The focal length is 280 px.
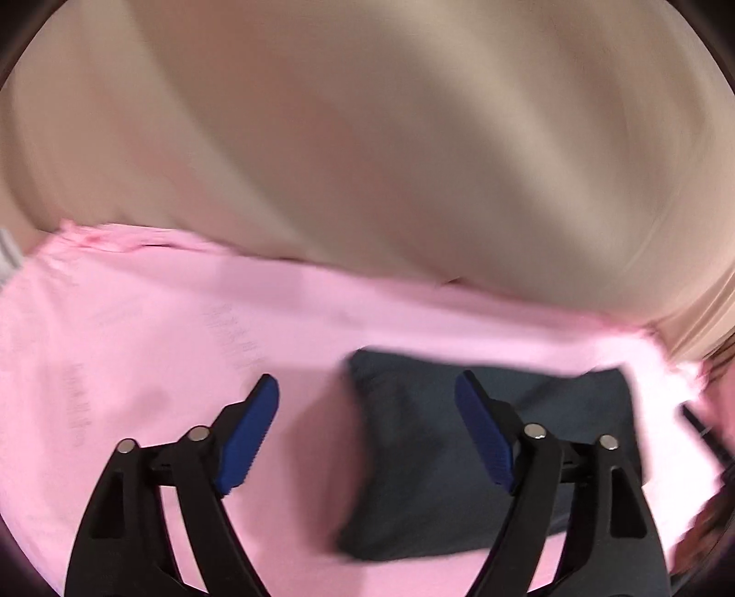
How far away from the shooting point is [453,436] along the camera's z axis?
0.204 metres

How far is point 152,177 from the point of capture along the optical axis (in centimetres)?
21.4

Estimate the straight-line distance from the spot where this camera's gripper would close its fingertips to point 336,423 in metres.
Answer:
0.105

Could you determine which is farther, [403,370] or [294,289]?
[294,289]

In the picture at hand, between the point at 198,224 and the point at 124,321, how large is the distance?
0.139 metres

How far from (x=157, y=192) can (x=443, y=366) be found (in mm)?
352

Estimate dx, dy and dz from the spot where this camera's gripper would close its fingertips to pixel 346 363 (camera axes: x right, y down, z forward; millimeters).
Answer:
(-17, 22, 122)

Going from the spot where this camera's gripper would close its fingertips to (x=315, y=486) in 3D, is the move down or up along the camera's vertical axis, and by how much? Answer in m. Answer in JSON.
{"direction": "down", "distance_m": 0.099}

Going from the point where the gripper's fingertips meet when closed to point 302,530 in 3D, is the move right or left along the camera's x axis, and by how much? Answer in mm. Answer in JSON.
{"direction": "left", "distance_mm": 43}

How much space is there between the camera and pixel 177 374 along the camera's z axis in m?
0.207

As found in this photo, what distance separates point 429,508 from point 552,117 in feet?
0.902

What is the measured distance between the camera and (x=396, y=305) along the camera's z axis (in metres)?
0.291

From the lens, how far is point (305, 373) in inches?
9.35

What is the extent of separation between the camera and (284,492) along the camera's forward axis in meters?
0.162

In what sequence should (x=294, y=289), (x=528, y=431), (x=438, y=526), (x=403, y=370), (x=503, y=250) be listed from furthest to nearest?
(x=294, y=289) > (x=403, y=370) > (x=503, y=250) > (x=438, y=526) > (x=528, y=431)

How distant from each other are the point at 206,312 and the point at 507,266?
301mm

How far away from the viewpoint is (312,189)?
8.18 inches

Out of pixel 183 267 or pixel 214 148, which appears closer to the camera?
pixel 214 148

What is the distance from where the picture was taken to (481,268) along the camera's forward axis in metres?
0.257

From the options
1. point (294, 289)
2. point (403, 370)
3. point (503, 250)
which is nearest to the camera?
point (503, 250)

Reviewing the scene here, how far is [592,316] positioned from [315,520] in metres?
0.409

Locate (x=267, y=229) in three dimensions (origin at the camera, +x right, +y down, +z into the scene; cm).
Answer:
(-9.4, -6.8, 25.4)

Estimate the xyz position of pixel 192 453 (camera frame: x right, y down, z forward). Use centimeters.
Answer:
(-4.9, 4.3, 6.1)

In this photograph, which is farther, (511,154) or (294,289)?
(294,289)

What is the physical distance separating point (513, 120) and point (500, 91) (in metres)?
0.020

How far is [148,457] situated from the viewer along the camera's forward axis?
6.1 centimetres

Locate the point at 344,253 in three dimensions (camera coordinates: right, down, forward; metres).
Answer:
(-0.019, -0.045, 0.267)
